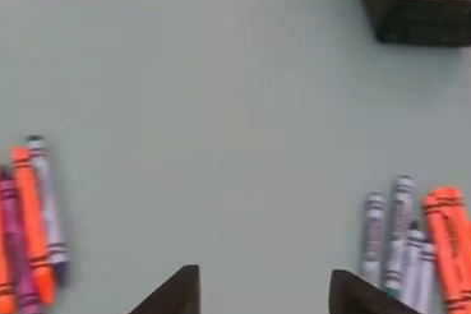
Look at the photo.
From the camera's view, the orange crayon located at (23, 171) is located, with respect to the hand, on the left.
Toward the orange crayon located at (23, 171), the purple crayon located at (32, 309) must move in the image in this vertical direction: up.
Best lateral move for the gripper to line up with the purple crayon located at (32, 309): left.
